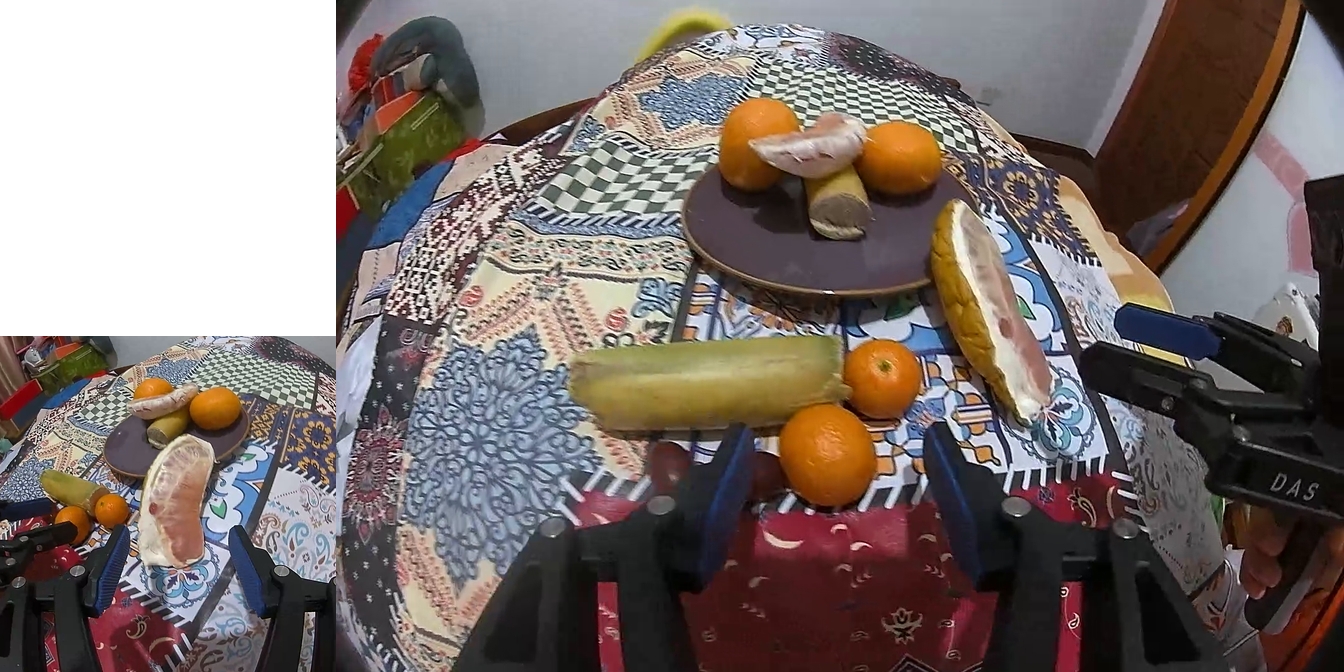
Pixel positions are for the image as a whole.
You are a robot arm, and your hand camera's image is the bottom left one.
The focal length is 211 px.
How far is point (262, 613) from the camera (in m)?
0.061
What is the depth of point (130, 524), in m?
0.193
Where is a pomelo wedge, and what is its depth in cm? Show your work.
Position in the image: (177, 501)
Opposite edges: (141, 497), (202, 504)
Apparent span = sqrt((202 - 141)^2 + (504 - 497)^2) = 61 px
Physical span: about 5.1 cm
Distance from the camera = focal length * physical span / apparent span = 211 * 5.1 / 61 = 17.6 cm
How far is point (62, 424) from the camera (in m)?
0.345
